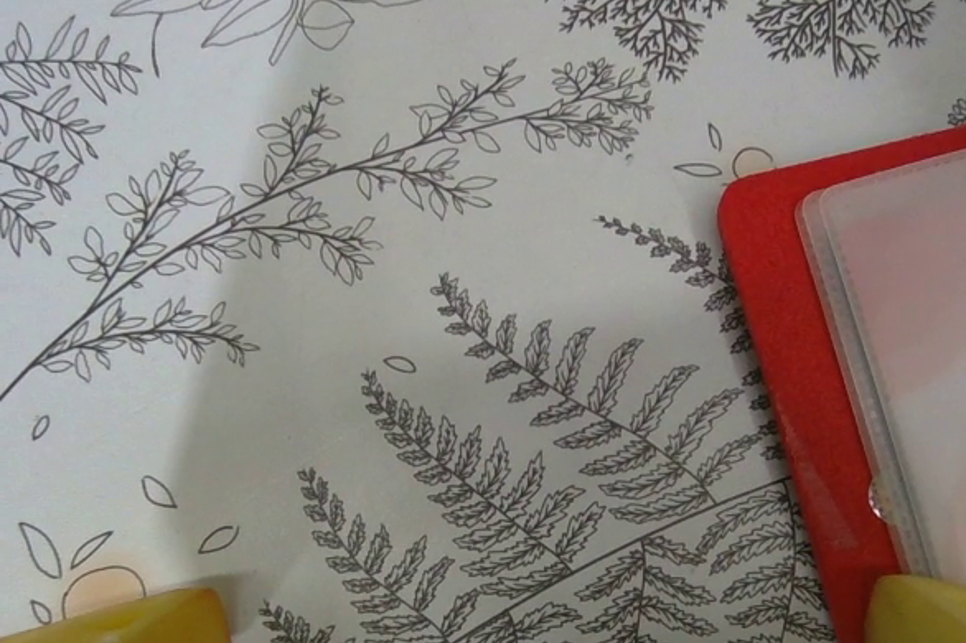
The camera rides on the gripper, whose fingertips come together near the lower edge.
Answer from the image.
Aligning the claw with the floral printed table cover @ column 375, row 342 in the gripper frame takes 27 millimetres to the left and 32 millimetres up.
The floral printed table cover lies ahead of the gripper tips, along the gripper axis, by 27 millimetres.
